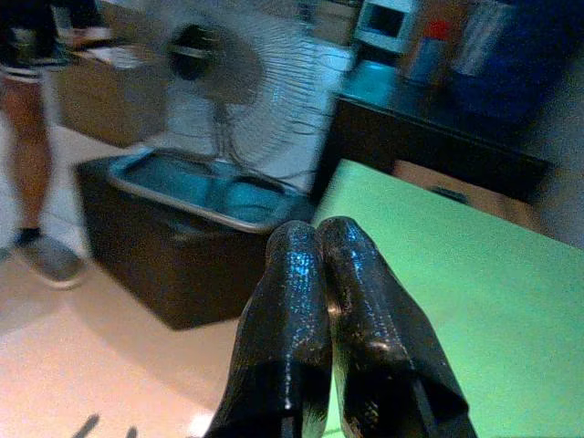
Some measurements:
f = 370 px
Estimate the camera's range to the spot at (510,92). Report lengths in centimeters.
91.6cm
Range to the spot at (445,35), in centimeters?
99.2cm
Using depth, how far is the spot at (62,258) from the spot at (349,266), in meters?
1.020m
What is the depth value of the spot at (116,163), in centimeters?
84.7cm
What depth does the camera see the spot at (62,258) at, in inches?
35.7in
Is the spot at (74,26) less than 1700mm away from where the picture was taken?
yes
